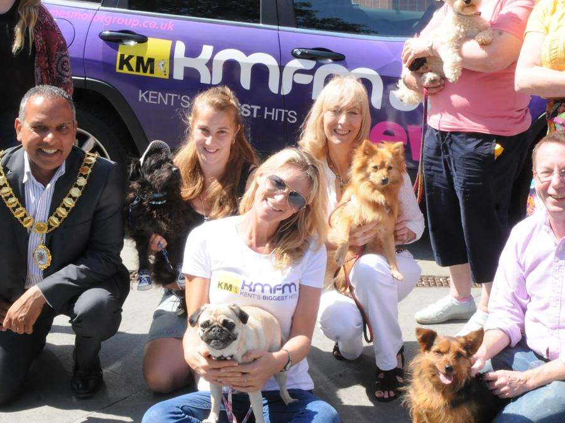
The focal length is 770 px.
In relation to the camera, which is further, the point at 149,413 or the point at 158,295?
the point at 158,295

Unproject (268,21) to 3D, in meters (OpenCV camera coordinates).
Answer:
(-0.09, -1.24, 4.99)

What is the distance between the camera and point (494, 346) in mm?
3096

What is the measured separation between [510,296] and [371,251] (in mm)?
700

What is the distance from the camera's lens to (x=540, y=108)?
4507 millimetres

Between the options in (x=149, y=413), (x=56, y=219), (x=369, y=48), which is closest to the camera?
(x=149, y=413)

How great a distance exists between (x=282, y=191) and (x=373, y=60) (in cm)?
201

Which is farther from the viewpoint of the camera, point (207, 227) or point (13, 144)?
point (13, 144)

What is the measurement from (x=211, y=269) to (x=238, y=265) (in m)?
0.12

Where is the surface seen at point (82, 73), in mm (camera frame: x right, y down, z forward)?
(-1365, -941, 5256)

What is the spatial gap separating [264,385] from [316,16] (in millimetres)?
2802

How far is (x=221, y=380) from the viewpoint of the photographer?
2.81m

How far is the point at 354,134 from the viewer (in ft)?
12.2

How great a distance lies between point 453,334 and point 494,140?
3.53 ft

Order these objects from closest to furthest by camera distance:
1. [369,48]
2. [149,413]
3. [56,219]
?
1. [149,413]
2. [56,219]
3. [369,48]

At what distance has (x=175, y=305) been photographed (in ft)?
12.1

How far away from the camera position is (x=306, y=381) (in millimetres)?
3080

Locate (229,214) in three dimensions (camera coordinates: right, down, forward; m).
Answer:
(-0.24, 0.02, 3.58)

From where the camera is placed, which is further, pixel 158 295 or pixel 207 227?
pixel 158 295

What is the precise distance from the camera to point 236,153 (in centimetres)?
370

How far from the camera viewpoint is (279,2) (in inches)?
197

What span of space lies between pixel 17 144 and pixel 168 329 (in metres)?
1.26

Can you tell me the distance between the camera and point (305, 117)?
4885 mm
